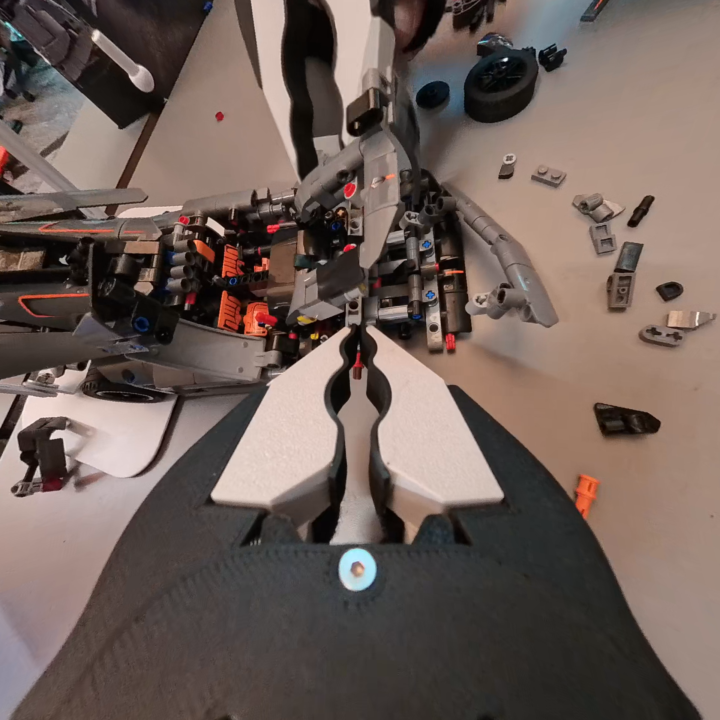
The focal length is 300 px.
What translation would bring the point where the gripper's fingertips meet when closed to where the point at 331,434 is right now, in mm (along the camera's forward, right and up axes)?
(-74, -8, -35)

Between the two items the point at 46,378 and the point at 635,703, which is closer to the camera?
the point at 635,703

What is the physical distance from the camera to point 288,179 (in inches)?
9.71

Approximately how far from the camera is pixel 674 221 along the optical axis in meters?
0.15

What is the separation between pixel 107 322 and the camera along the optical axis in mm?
114

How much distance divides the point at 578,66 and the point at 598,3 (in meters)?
0.04

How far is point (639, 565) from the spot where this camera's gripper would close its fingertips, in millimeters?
152

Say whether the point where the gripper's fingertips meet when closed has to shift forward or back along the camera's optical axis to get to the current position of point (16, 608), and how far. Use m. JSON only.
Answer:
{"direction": "forward", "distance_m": 0.062}

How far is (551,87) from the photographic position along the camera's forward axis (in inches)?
7.64

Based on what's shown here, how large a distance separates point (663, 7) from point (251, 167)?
29.6cm

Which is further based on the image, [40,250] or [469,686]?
[40,250]

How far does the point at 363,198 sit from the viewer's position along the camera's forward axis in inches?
4.80

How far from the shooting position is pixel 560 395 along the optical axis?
147 mm

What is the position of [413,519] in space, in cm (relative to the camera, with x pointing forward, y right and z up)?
(7.0, 1.2, -3.7)

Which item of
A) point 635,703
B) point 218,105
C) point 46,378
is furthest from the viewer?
point 218,105

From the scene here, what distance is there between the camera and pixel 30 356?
0.14 metres

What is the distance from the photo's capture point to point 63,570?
209 mm

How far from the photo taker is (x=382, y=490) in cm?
7.4

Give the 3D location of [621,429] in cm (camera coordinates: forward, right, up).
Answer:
(13.1, 11.3, -3.0)

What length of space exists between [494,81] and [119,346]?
262mm

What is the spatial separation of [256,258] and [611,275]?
19.7 cm

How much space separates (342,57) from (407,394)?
14.9 cm

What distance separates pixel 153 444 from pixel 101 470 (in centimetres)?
4.9

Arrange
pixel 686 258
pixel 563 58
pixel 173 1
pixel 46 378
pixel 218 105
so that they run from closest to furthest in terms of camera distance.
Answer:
1. pixel 686 258
2. pixel 563 58
3. pixel 46 378
4. pixel 218 105
5. pixel 173 1

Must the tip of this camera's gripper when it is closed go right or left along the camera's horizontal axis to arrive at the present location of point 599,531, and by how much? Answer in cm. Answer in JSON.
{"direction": "right", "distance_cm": 10.2}

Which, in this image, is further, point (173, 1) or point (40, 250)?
point (173, 1)

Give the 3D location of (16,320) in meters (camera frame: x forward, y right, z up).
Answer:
(0.144, -0.164, 0.019)
